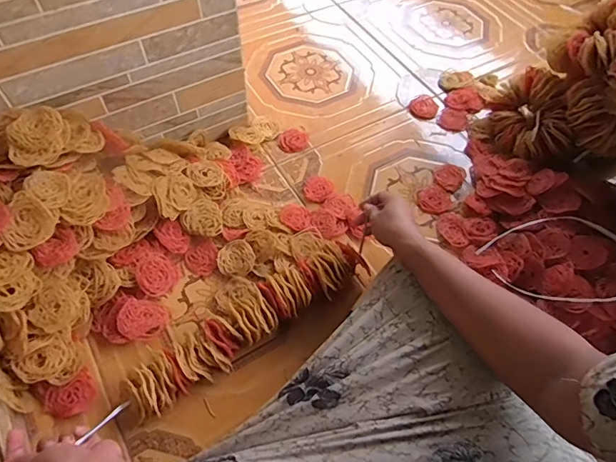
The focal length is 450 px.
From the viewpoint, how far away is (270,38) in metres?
1.076

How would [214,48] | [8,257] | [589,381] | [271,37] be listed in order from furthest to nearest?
1. [271,37]
2. [214,48]
3. [8,257]
4. [589,381]

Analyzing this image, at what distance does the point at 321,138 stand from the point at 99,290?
19.36 inches

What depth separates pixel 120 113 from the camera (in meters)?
0.727

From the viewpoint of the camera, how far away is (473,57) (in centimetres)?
105.4

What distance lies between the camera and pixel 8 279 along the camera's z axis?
56.0 cm

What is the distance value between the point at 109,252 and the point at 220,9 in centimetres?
39.6

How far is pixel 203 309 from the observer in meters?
0.691

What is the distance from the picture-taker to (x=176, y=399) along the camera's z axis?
602mm

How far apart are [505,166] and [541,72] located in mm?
193

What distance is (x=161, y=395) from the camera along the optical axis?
0.582m

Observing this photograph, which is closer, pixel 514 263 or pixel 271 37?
pixel 514 263

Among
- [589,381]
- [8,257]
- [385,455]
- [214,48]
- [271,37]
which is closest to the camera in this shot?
[589,381]

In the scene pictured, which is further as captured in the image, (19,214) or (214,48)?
(214,48)

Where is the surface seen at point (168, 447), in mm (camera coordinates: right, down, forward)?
(-181, 280, 587)

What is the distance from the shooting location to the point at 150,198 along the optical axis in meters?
0.698

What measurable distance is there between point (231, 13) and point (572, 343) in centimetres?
64.3

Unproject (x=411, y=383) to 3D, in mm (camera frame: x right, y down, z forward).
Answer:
(119, 174, 512)

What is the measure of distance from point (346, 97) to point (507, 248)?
468 mm

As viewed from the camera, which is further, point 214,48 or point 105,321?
point 214,48

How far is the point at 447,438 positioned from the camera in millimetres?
479

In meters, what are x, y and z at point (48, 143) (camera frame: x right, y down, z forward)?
(-0.337, -0.114, 0.593)

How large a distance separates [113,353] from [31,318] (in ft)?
0.394
